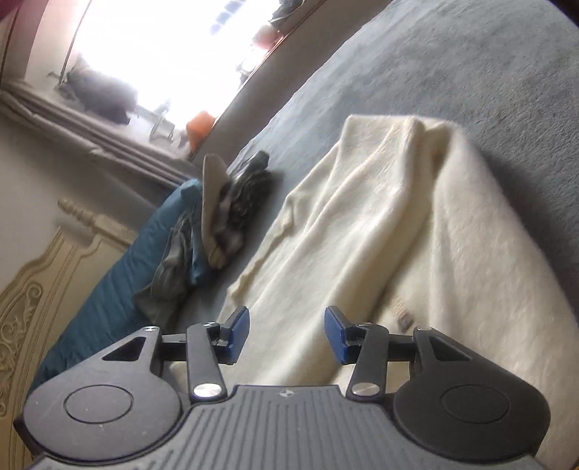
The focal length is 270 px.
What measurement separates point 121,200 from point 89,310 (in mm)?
1038

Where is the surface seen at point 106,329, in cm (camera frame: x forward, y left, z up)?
(69.4, 57.6, -25.9)

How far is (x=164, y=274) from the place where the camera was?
0.672 metres

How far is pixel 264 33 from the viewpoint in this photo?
4.492 feet

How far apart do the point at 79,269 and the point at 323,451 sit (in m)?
1.573

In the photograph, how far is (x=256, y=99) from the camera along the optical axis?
139.6 centimetres

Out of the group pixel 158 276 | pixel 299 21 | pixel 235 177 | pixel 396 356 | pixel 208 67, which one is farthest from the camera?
pixel 208 67

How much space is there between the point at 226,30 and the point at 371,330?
233.3 centimetres

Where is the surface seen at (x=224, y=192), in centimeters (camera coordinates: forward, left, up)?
(52.2, 12.5, 11.1)

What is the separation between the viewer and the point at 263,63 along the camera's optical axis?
124.0 centimetres

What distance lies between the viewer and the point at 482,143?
0.170 metres

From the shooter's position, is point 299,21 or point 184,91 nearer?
point 299,21

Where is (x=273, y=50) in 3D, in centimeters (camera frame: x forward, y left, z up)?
(121.0, 7.7, 110.3)

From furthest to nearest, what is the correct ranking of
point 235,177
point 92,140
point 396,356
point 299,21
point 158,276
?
point 92,140 > point 299,21 > point 158,276 > point 235,177 > point 396,356

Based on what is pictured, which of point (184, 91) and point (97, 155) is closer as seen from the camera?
point (97, 155)

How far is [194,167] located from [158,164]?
0.262 metres

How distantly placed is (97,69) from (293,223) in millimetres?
2358

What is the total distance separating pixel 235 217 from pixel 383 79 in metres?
0.368

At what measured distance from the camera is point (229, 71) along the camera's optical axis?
1.843m

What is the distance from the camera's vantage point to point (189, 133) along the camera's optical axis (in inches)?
64.28

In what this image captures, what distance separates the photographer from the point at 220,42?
5.395ft

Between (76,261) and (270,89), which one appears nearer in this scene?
(76,261)

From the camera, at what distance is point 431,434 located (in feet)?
0.136
